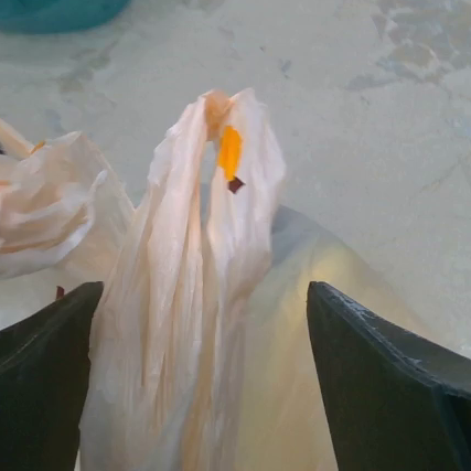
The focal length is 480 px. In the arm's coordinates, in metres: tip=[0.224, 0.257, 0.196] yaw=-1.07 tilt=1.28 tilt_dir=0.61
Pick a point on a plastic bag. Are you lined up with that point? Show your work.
Plastic bag: pixel (190, 269)
Spot straight below the gripper: (204, 297)
Error right in the picture ≈ 0.004 m
Error up in the picture ≈ 0.003 m
Picture right, in the arm's axes = (cos(yaw), sin(yaw)) = (cos(-1.07), sin(-1.07)) = (0.480, -0.877)
Picture up, in the arm's axes = (-sin(yaw), cos(yaw)) = (0.877, 0.480)
Move = error right × picture right + error up × picture up = 0.004 × (0.480, -0.877) + 0.003 × (0.877, 0.480) = (0.005, -0.002) m
Target = tip + move = (0.224, 0.257) + (0.005, -0.002) = (0.229, 0.255) m
Distance to move = √(0.005² + (-0.002)²) = 0.005 m
Lined up (within 0.02 m)? 0.005 < 0.02, so yes
